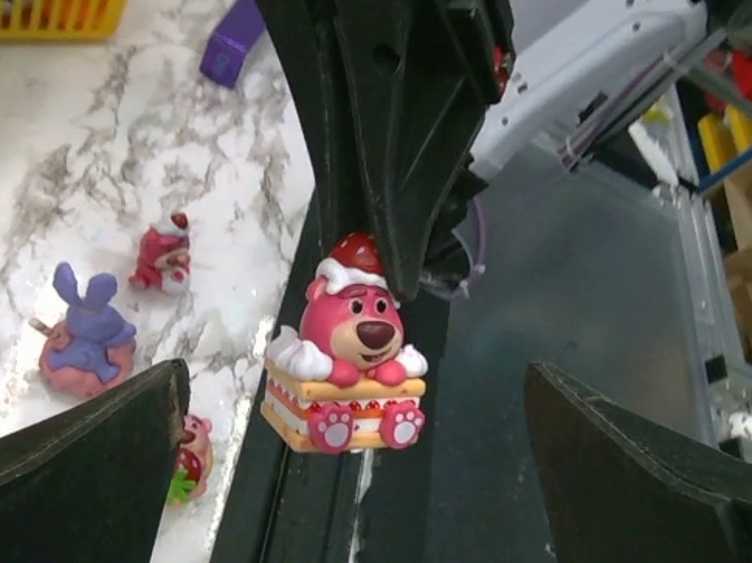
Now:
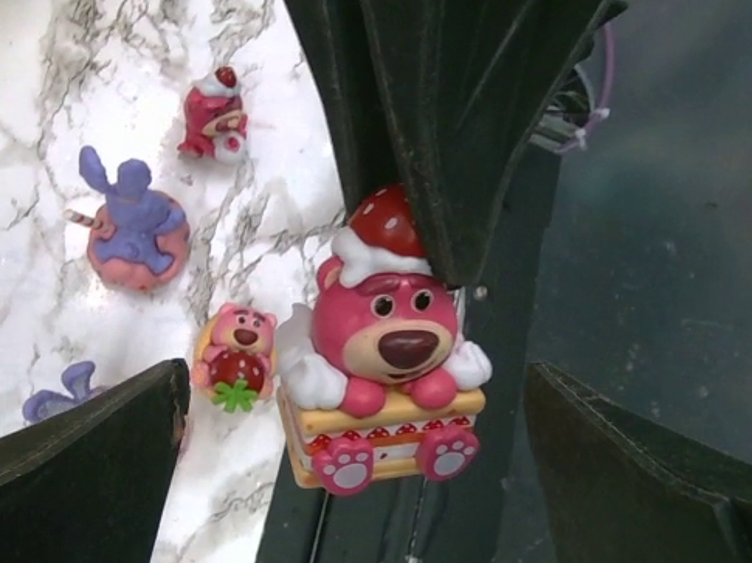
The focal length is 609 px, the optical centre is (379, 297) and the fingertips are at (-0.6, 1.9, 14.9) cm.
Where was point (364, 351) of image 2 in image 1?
[346, 334]
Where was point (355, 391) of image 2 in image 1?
[339, 368]
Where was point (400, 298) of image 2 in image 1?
[367, 302]
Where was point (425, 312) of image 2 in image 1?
[383, 314]
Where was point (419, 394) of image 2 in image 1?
[381, 376]
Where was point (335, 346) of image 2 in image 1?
[324, 336]
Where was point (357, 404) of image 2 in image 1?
[340, 376]
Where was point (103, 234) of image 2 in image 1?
[57, 345]
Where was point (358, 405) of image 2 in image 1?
[342, 377]
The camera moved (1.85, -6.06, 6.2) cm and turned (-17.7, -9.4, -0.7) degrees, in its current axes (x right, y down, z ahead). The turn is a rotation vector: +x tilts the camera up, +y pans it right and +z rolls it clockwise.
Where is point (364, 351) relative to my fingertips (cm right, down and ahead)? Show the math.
Same point in image 1: (346, 334)
Lens distortion: small
Corrected for the turn = (346, 334) rotated by (17.7, 9.4, 0.7) degrees = (448, 142)
Shift in y = 142 - 351 = -209 px
Pixels from centre = 142 - 297 = -155 px
Depth = (focal length · move down - pixels from centre · move ahead) / shift = (609 · (-6.06) - (-155) · 6.2) / (-209) = (-3690.54 - (-961)) / (-209) = -2729.54 / (-209) = 13.1 cm
Right of the camera = (x - centre x) · depth / focal length = (364 - 379) · 13.1 / 609 = -0.3 cm
Down from the camera = (y - centre y) · depth / focal length = (351 - 297) · 13.1 / 609 = 1.2 cm
Offset = (right, down, depth) - fingertips = (-0.3, 1.2, 13.1) - (-0.6, 1.9, 14.9) = (0.3, -0.7, -1.8) cm
Between the fingers? no
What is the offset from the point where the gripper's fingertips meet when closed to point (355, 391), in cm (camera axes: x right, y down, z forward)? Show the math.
Same point in image 1: (339, 368)
Lens distortion: small
Corrected for the turn = (339, 368) rotated by (17.7, 9.4, 0.7) degrees = (440, 178)
Shift in y = 178 - 391 = -213 px
Pixels from centre = 178 - 297 = -119 px
Depth = (focal length · move down - pixels from centre · move ahead) / shift = (609 · (-6.06) - (-119) · 6.2) / (-213) = (-3690.54 - (-737.8)) / (-213) = -2952.74 / (-213) = 13.9 cm
Right of the camera = (x - centre x) · depth / focal length = (355 - 379) · 13.9 / 609 = -0.5 cm
Down from the camera = (y - centre y) · depth / focal length = (391 - 297) · 13.9 / 609 = 2.1 cm
Offset = (right, down, depth) - fingertips = (-0.5, 2.1, 13.9) - (-0.6, 1.9, 14.9) = (0.1, 0.2, -1.0) cm
Between the fingers? yes
